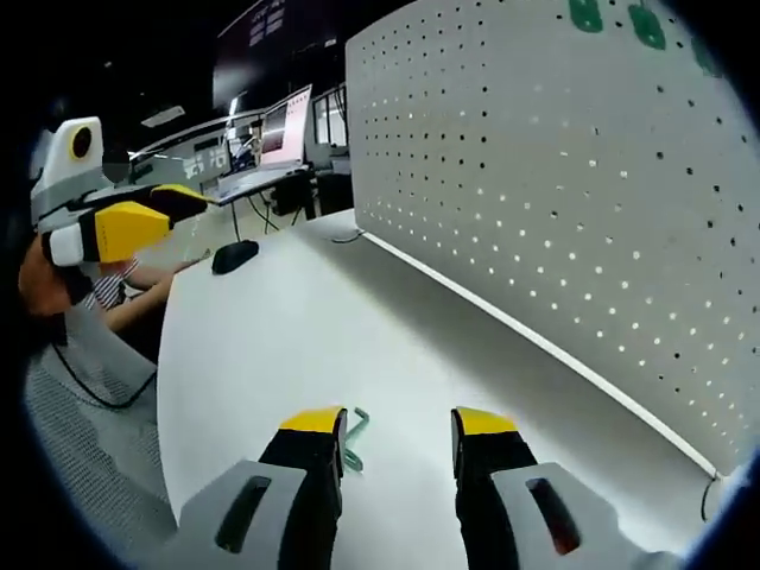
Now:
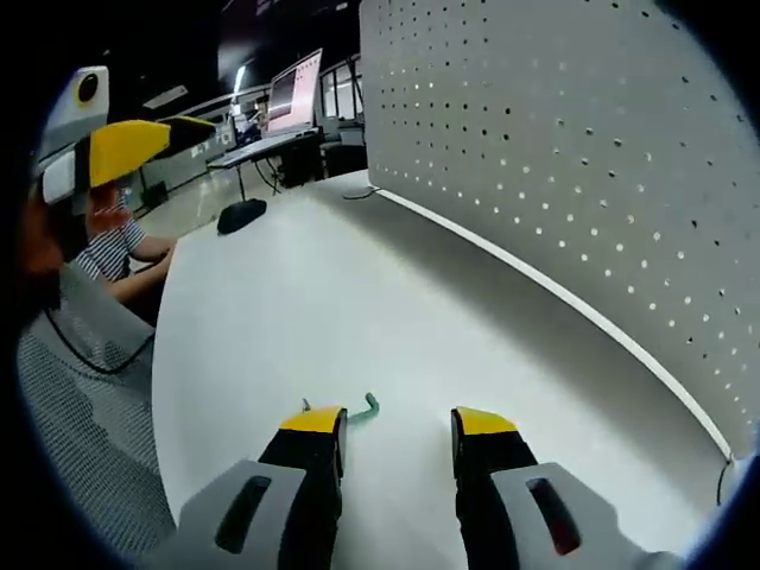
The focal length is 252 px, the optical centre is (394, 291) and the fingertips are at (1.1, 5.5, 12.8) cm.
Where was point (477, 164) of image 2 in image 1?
[466, 199]
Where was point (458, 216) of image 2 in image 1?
[440, 263]
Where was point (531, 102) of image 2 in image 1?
[525, 130]
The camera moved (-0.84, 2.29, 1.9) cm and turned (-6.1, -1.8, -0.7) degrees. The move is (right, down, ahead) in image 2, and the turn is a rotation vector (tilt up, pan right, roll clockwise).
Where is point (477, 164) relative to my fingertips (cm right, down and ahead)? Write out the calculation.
Match in image 1: (466, 199)
Lens distortion: too large to triangulate
Estimated depth ~ 22.4 cm
Right of the camera ~ 8.5 cm
Down from the camera ~ -13.0 cm
Offset = (right, down, depth) - fingertips = (8.5, -13.0, 22.4) - (1.1, 5.5, 12.8) = (7.4, -18.5, 9.6) cm
Is that point where the fingertips would close? no
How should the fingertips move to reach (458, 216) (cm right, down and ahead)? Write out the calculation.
Match in image 1: (440, 263)
Lens distortion: too large to triangulate
Estimated depth ~ 28.2 cm
Right of the camera ~ 7.6 cm
Down from the camera ~ -8.8 cm
Offset = (right, down, depth) - fingertips = (7.6, -8.8, 28.2) - (1.1, 5.5, 12.8) = (6.5, -14.3, 15.4) cm
Is that point where the fingertips would close? no
